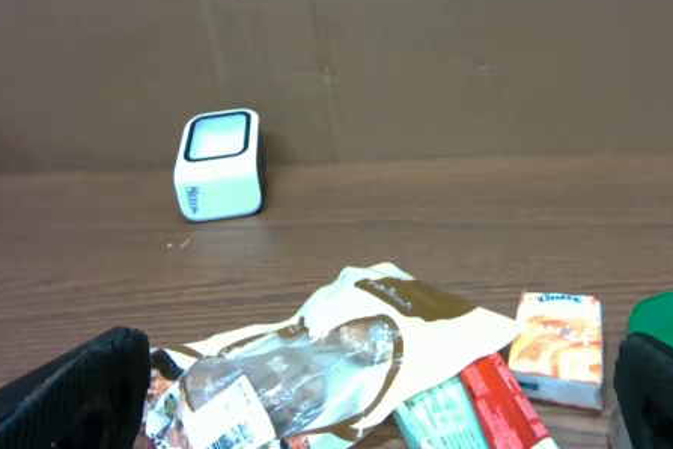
> Along the gripper's pointing direction, how far is the fingertip plane from the packet at <557, 345>? [centimeters] No need to be exact. Tell me briefly.
About 15 cm, forward only.
> Is the packet at <557, 345> to your left, gripper-wise? Yes or no?
No.
